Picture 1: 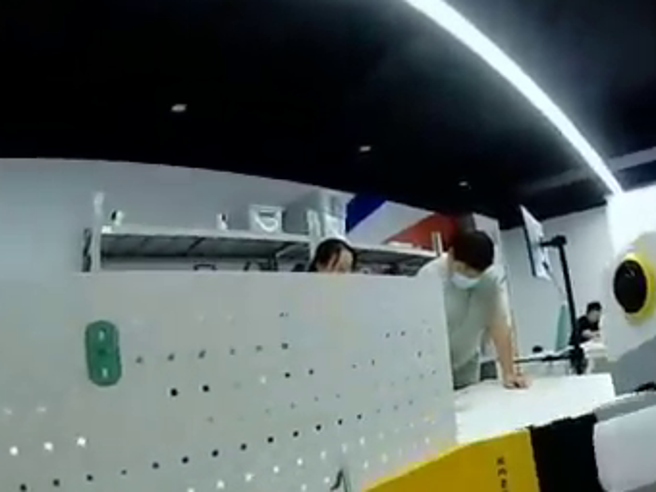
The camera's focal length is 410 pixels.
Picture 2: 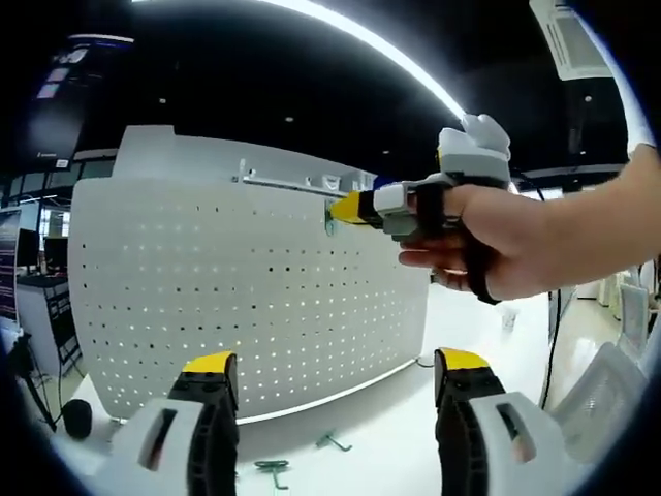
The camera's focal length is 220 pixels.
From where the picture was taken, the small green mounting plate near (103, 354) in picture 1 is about 24cm away.
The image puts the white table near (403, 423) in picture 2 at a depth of 27cm.
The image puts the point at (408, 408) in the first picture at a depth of 42cm.
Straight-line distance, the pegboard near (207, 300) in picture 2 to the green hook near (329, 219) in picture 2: 19cm.
